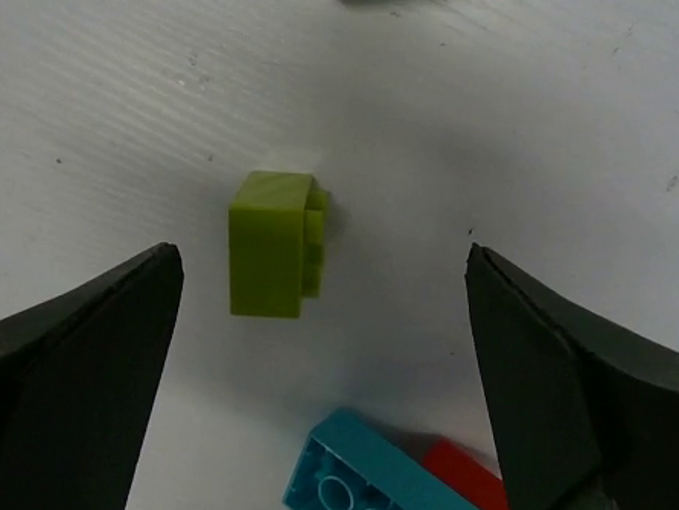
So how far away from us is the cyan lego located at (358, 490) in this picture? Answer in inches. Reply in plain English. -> Close to 7.3 inches.
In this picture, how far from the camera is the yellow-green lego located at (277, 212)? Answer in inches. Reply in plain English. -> 5.9 inches from the camera.
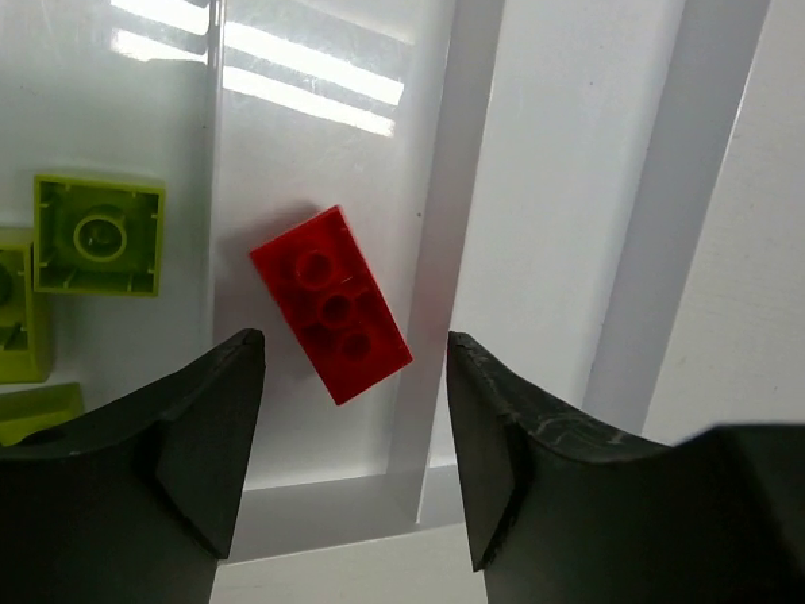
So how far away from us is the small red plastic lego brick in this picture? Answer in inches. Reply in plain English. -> Close to 6.7 inches.
